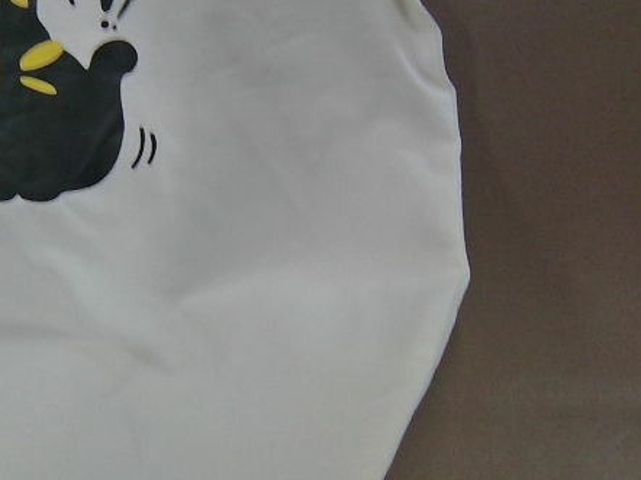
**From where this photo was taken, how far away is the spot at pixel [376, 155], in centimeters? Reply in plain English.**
That's 31.5cm.

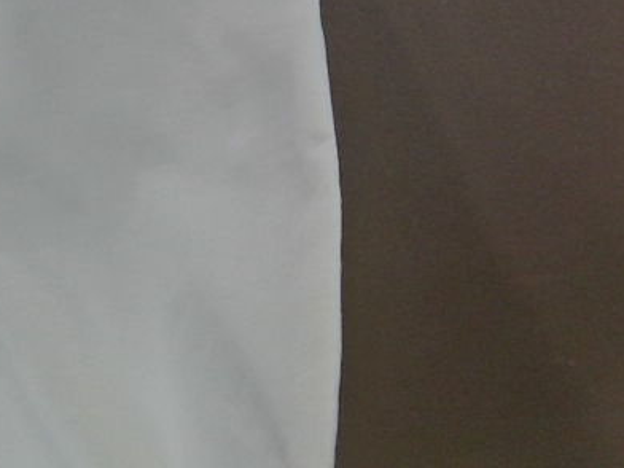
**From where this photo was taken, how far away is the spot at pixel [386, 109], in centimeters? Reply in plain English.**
That's 21.7cm.

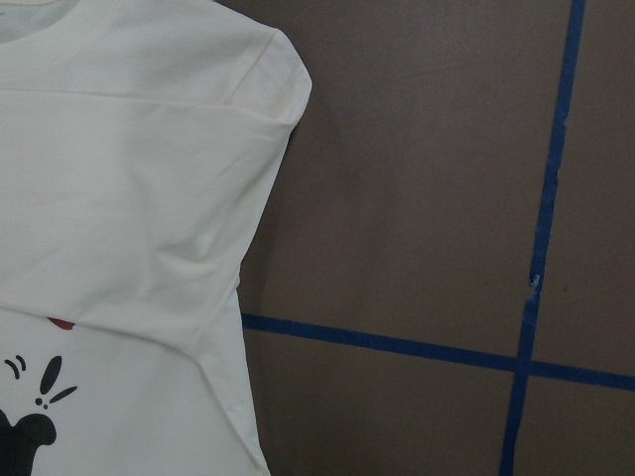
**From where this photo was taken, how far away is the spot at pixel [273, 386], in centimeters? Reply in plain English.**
That's 31.1cm.

